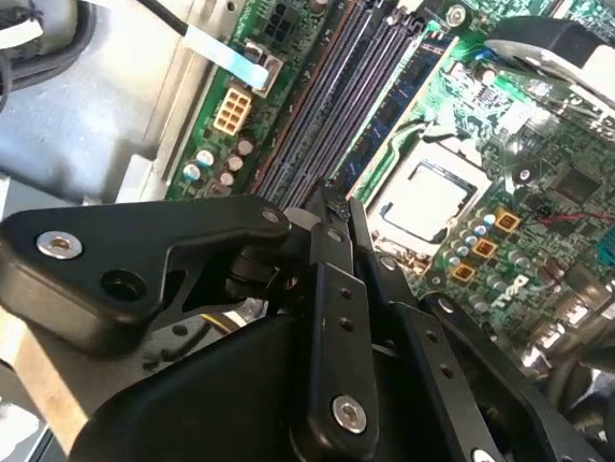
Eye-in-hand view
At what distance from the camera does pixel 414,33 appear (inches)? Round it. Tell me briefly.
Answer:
The z-distance from the camera to pixel 414,33 is 7 inches.
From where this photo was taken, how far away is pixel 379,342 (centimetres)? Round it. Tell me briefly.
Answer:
Relative to the camera, pixel 379,342 sits at a depth of 10 centimetres.
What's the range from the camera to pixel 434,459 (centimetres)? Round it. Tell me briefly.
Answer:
From the lens, pixel 434,459 is about 7 centimetres away.
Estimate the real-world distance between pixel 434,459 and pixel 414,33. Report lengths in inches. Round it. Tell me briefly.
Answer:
Straight-line distance, pixel 434,459 to pixel 414,33: 6 inches.
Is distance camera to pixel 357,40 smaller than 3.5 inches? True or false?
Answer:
false
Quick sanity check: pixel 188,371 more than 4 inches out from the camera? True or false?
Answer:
false
